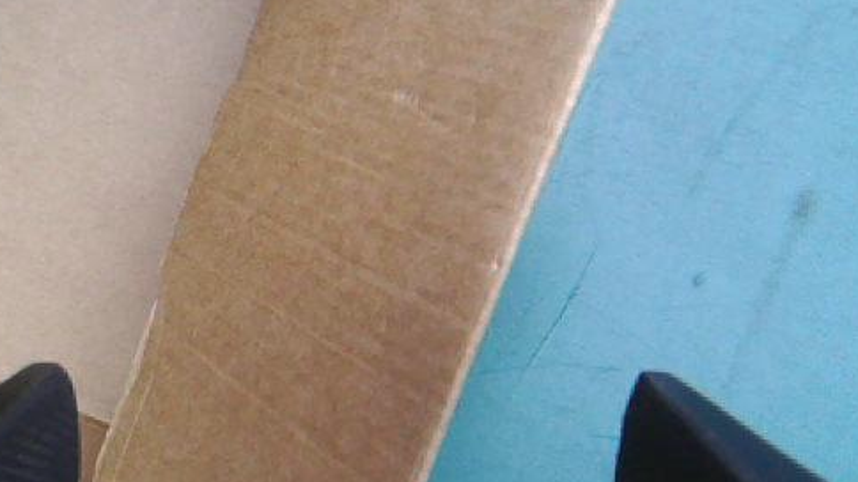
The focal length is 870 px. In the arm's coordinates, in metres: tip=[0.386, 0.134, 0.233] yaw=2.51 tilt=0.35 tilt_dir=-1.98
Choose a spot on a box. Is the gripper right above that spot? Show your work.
Box: at (20, 0)
Spot straight below the gripper: (383, 294)
Error right in the image ≈ -0.116 m
Error up in the image ≈ 0.090 m
Image right, in the arm's axes = (cos(yaw), sin(yaw)) = (cos(2.51), sin(2.51)) = (-0.807, 0.590)
Image up, in the arm's axes = (-sin(yaw), cos(yaw)) = (-0.590, -0.807)
Move = error right × image right + error up × image up = -0.116 × (-0.807, 0.590) + 0.090 × (-0.590, -0.807) = (0.041, -0.141) m
New position = tip + move = (0.386, 0.134) + (0.041, -0.141) = (0.427, -0.007) m
Distance to move = √(0.041² + (-0.141)²) = 0.147 m
Lined up (within 0.02 m)? 0.147 ≥ 0.02, so no
